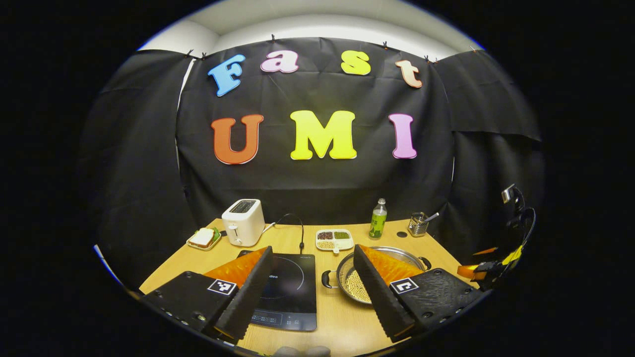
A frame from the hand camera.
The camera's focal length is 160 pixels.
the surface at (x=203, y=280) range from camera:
59 mm
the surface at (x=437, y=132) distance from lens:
757 mm
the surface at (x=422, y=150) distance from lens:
795 mm
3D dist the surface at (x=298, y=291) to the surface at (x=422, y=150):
995 mm
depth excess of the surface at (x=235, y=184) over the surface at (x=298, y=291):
474 mm
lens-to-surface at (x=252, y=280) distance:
81 mm
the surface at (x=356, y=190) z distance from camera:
835 mm
